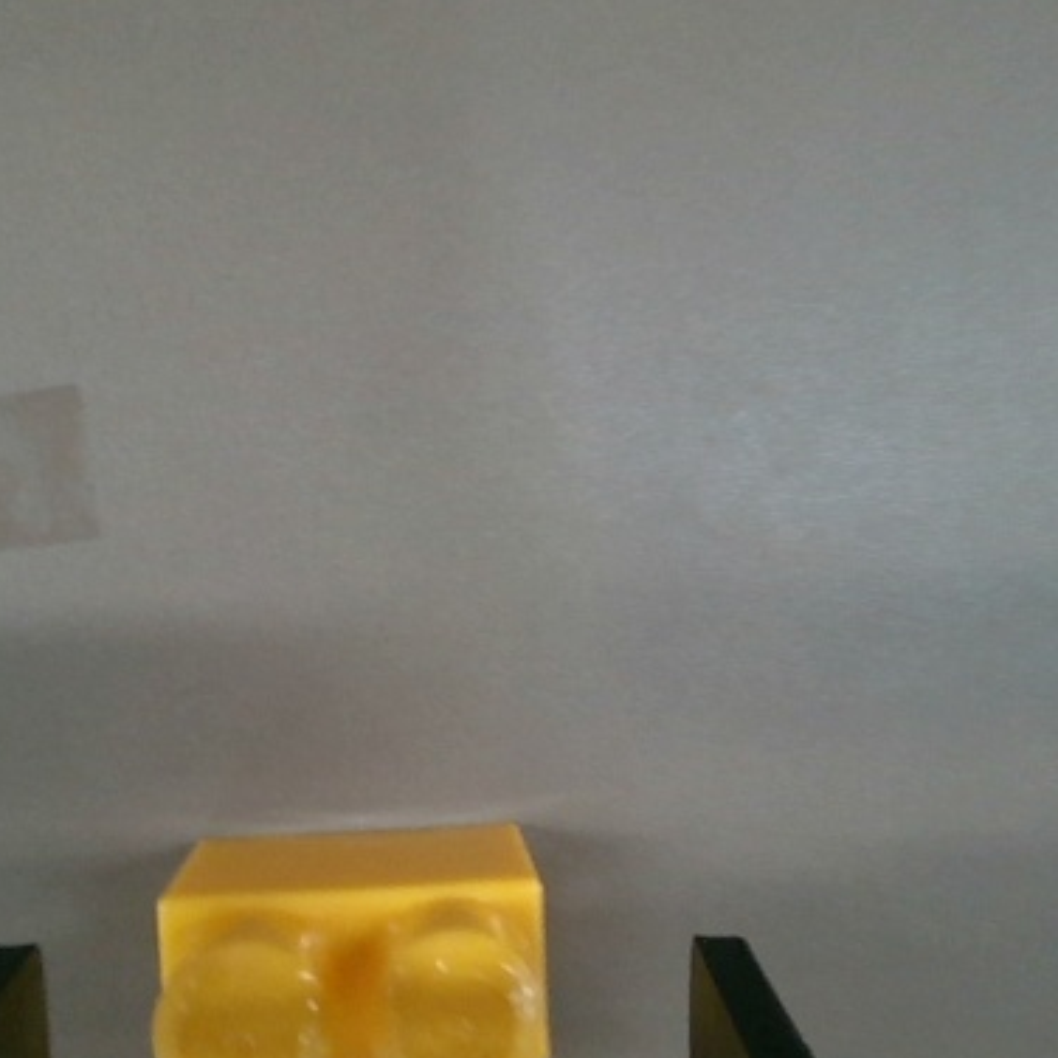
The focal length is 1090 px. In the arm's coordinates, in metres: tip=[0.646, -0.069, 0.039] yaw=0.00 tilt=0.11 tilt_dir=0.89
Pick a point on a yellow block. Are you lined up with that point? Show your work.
Yellow block: at (330, 952)
Where the gripper would land: (373, 946)
Offset right in the picture ~ -0.007 m
Offset up in the picture ~ -0.003 m
Picture right, in the arm's axes = (cos(yaw), sin(yaw)) = (cos(0.00), sin(0.00)) = (1.000, 0.000)
Picture up, in the arm's axes = (-sin(yaw), cos(yaw)) = (0.000, 1.000)
Move = offset right * picture right + offset up * picture up = -0.007 * (1.000, 0.000) + (-0.003) * (0.000, 1.000) = (-0.007, -0.003) m
Target = tip + move = (0.646, -0.069) + (-0.007, -0.003) = (0.639, -0.072) m
Distance to move = sqrt((-0.007)**2 + (-0.003)**2) = 0.008 m
Lined up (within 0.02 m)? 0.008 < 0.02, so yes
